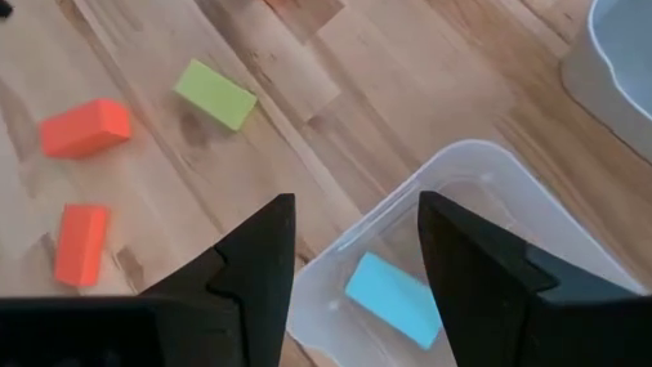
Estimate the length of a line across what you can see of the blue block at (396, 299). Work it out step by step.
Actual size: about 3.2 cm
Edges: (383, 319), (413, 277)
Size in the image = sqrt((413 - 383)^2 + (319 - 277)^2) = 52 px
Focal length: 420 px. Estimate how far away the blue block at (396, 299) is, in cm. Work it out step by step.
Depth = focal length * actual size / size in the image = 420 * 3.2 / 52 = 25.8 cm
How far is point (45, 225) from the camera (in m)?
0.354
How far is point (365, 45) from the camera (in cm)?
31.0
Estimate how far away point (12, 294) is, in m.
0.351
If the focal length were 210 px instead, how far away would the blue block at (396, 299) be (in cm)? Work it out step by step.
Depth = focal length * actual size / size in the image = 210 * 3.2 / 52 = 12.9 cm
